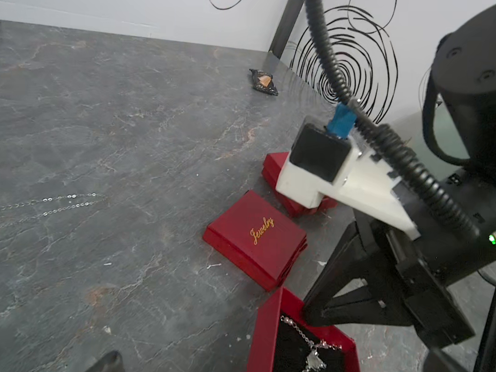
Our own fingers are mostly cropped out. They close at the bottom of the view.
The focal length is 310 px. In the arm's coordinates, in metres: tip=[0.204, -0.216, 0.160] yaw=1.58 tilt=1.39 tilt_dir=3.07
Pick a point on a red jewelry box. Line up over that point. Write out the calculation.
Red jewelry box: at (253, 234)
Spot straight below the gripper: below the picture
Offset right in the picture ≈ 0.039 m
Offset up in the picture ≈ 0.180 m
Picture right, in the arm's axes = (cos(yaw), sin(yaw)) = (cos(1.58), sin(1.58)) = (-0.009, 1.000)
Picture up, in the arm's axes = (-sin(yaw), cos(yaw)) = (-1.000, -0.009)
Move = offset right × picture right + offset up × picture up = 0.039 × (-0.009, 1.000) + 0.180 × (-1.000, -0.009) = (-0.180, 0.037) m
Target = tip + move = (0.204, -0.216) + (-0.180, 0.037) = (0.024, -0.179) m
Distance to move = √((-0.180)² + 0.037²) = 0.184 m
Lined up before the move (within 0.02 m)? 0.184 ≥ 0.02, so no
